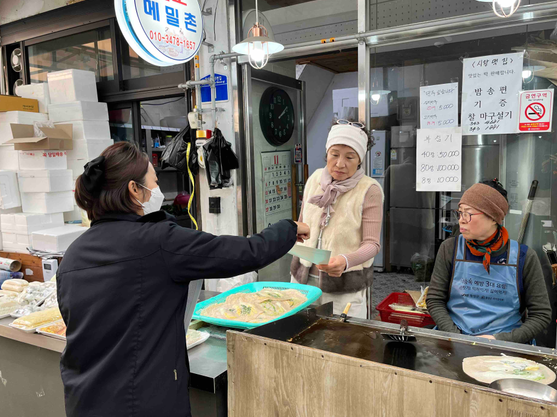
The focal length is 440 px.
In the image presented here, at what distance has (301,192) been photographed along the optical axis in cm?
479

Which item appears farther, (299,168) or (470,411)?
(299,168)

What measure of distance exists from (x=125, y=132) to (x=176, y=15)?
2.21 meters

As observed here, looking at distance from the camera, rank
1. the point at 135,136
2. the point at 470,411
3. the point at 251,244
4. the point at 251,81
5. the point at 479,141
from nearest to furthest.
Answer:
1. the point at 470,411
2. the point at 251,244
3. the point at 479,141
4. the point at 251,81
5. the point at 135,136

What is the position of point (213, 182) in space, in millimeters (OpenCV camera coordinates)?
(-570, -233, 3927)

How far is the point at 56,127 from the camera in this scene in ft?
14.3

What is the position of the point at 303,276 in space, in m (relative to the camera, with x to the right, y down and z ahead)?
(0.14, 0.39, 2.51)

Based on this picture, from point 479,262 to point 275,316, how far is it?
108cm

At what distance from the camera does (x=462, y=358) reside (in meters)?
1.39

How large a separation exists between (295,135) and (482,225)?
2971 mm

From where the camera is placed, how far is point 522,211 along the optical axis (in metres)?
2.95

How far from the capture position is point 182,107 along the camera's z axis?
18.9 ft

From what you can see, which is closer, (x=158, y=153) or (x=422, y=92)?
(x=422, y=92)

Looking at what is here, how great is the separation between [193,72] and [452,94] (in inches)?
90.5

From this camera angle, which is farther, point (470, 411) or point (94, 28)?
point (94, 28)

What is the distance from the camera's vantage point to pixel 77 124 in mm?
4497

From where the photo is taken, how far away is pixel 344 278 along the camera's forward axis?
2.43 m

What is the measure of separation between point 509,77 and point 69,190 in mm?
3948

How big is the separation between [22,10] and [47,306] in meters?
4.40

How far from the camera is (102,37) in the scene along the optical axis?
4.85 meters

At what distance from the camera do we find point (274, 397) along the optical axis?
1.42m

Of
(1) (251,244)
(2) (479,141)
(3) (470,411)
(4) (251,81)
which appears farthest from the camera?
(4) (251,81)

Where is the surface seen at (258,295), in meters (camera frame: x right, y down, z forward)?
(-0.09, 0.41, 2.08)
